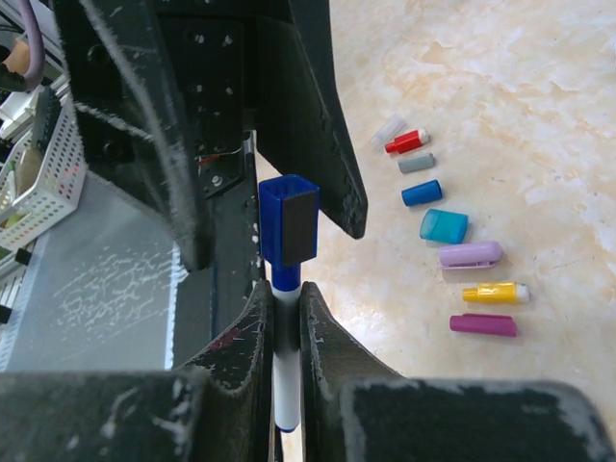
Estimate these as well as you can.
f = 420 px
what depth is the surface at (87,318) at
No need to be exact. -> 55 cm
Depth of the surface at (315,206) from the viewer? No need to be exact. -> 11 cm
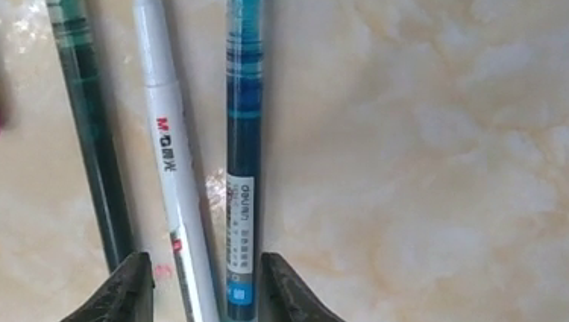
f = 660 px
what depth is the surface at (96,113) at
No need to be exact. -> 18 cm
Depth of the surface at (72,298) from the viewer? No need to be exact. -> 21 cm
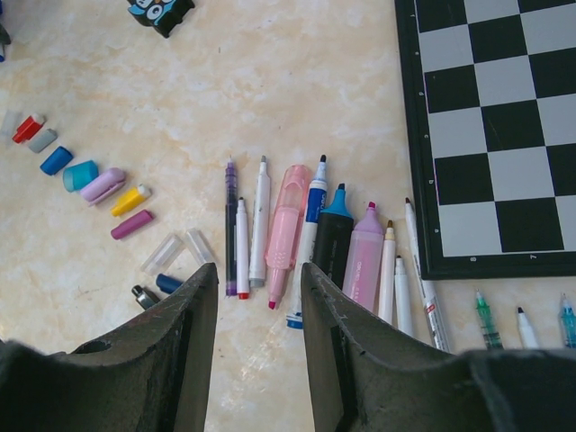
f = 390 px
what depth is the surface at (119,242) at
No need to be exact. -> 36 cm
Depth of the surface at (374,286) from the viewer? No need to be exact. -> 28 cm
